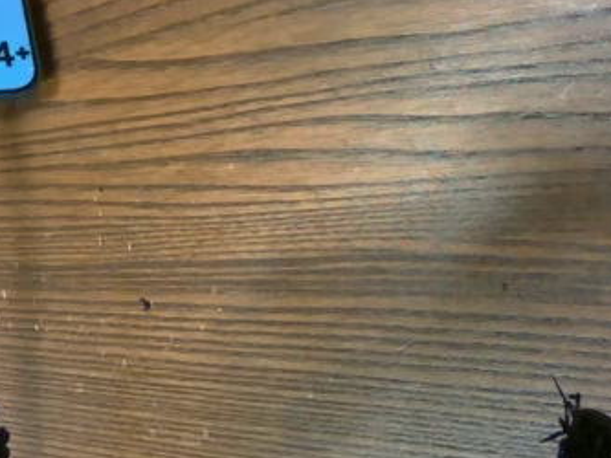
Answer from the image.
Would the spot at pixel (422, 387) be farther from the viewpoint than the spot at pixel (118, 250)? Answer yes or no. no
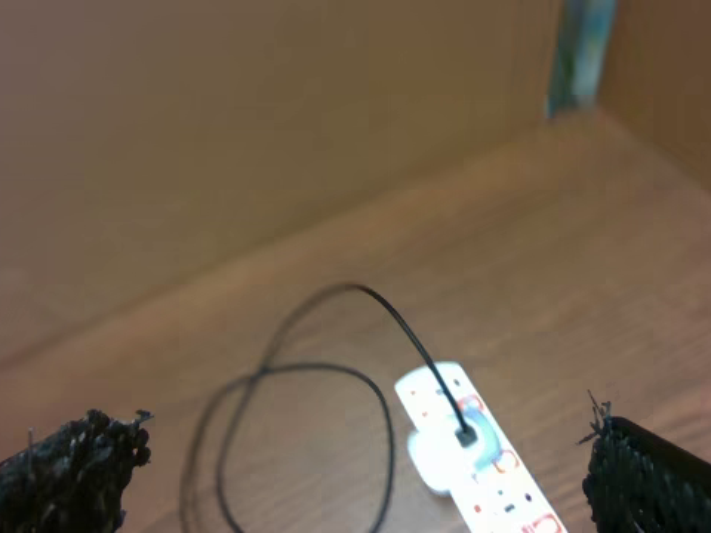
Would the spot at pixel (498, 258) be farther from the viewpoint than the spot at pixel (245, 502)? Answer yes or no. yes
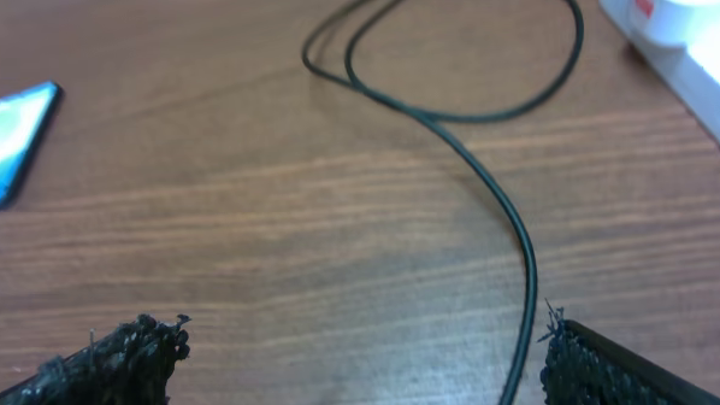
Would the spot at pixel (311, 186) be farther from the viewpoint than the spot at pixel (471, 280)? Answer yes or no. yes
